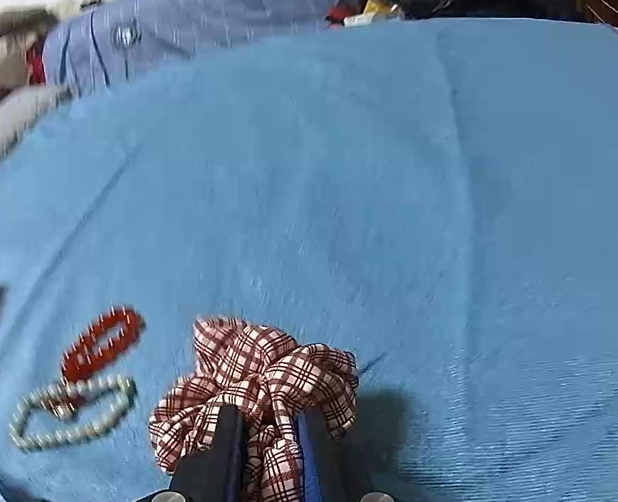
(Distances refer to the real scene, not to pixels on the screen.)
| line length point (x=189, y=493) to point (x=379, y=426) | 9 centimetres |
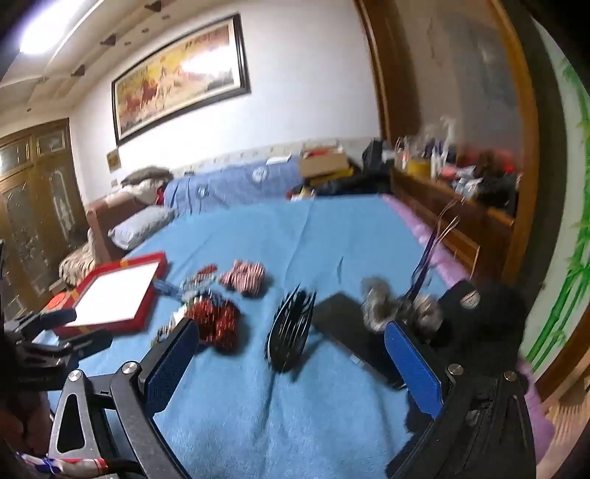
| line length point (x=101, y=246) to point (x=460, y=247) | 240 centimetres |
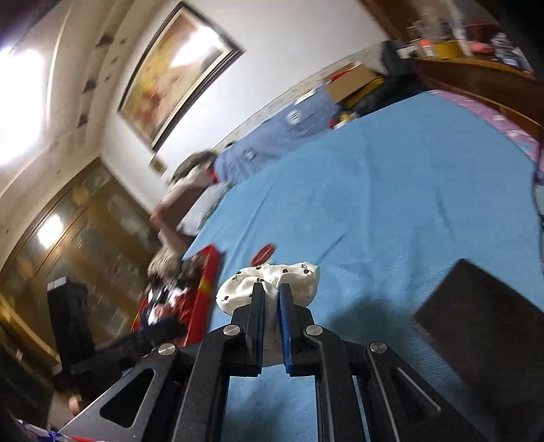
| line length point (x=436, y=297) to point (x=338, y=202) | 23 centimetres |
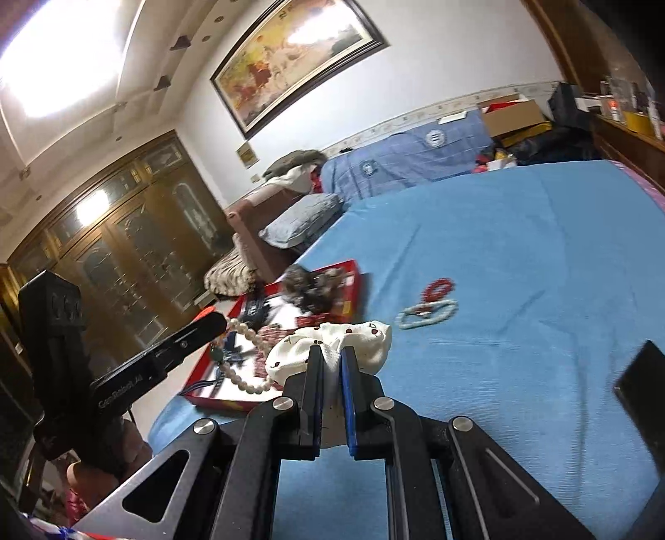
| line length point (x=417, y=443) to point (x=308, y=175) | 232 centimetres |
